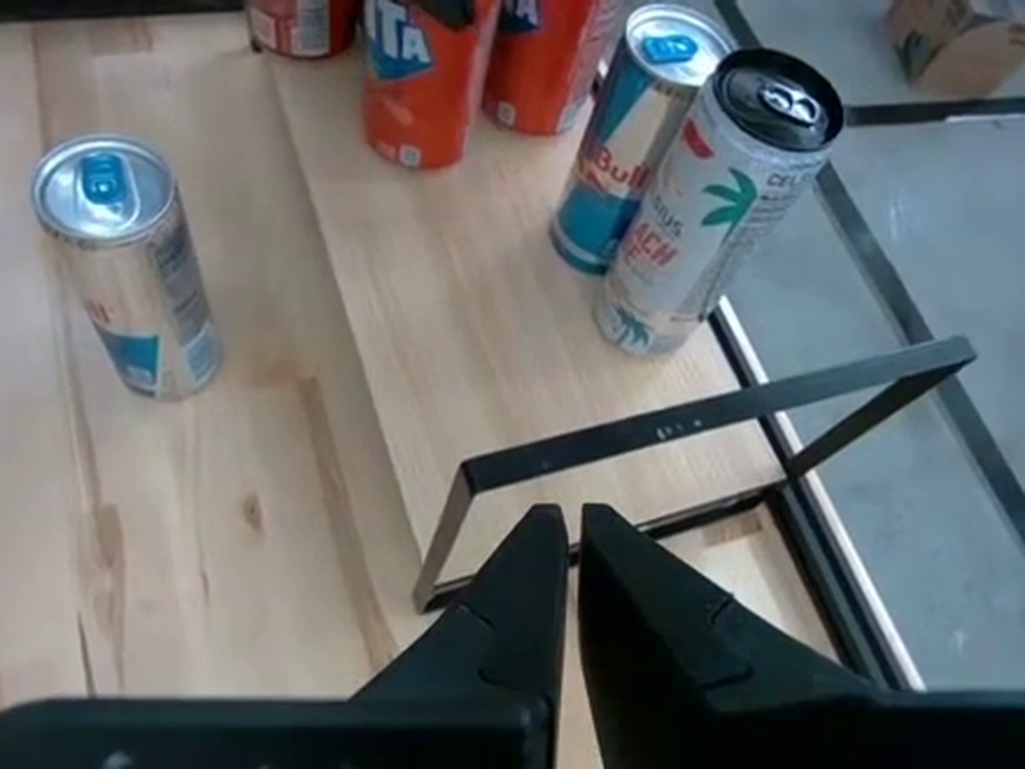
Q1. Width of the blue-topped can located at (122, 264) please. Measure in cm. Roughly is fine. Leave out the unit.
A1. 5

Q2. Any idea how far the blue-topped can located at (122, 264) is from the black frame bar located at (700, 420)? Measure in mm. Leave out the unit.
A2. 229

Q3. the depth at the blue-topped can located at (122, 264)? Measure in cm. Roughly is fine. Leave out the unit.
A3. 30

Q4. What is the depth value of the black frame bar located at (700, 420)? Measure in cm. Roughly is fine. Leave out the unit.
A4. 24

